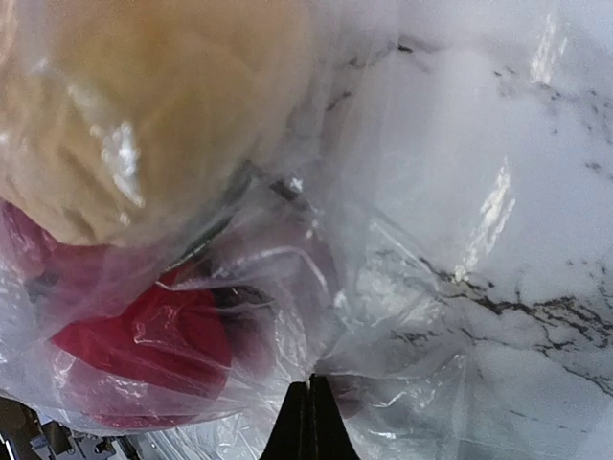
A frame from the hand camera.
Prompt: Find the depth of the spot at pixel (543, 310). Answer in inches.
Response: 2.0 in

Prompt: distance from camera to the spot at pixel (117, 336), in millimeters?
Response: 88 mm

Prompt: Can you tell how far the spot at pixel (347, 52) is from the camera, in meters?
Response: 0.067 m

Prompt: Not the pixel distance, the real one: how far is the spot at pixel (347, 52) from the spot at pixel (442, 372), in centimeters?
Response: 7.8 cm

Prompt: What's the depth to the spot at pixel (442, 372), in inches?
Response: 2.7 in

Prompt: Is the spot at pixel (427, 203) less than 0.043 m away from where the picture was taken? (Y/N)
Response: N

